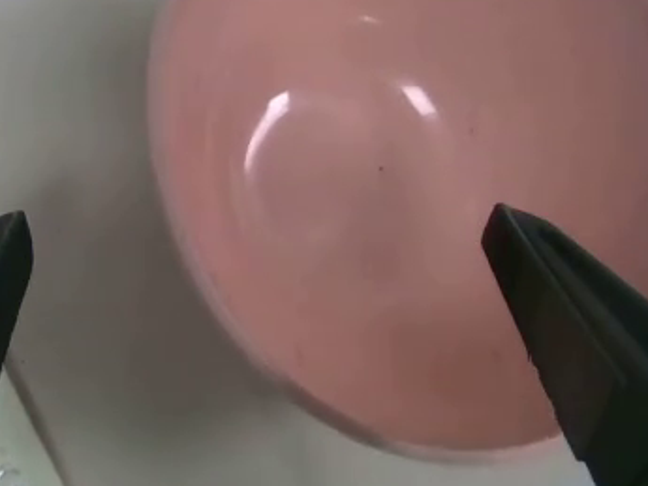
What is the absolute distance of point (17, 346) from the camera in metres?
0.164

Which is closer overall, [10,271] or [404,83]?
[10,271]

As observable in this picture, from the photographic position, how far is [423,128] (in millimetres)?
218

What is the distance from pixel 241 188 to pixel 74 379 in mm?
77

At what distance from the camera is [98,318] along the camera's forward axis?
6.95 inches

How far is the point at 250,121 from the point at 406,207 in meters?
0.063

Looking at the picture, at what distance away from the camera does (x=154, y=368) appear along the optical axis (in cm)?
18.2

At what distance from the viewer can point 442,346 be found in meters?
0.185

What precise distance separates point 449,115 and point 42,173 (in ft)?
0.440

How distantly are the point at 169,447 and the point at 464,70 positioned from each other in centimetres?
15.2

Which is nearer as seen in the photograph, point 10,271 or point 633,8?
point 10,271

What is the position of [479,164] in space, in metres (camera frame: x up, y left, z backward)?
(0.026, -0.050, -0.215)

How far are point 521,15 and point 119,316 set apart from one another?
5.91 inches

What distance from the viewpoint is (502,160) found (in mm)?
212

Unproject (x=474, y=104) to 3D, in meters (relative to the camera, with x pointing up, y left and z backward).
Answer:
(0.045, -0.047, -0.214)

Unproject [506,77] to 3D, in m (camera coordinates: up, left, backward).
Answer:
(0.052, -0.056, -0.207)

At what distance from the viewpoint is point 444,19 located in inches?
7.99

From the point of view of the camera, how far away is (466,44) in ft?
0.677

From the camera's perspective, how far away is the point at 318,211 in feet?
0.679

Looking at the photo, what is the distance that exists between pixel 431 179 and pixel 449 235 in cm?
2.0

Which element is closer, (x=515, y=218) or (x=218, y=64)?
(x=515, y=218)
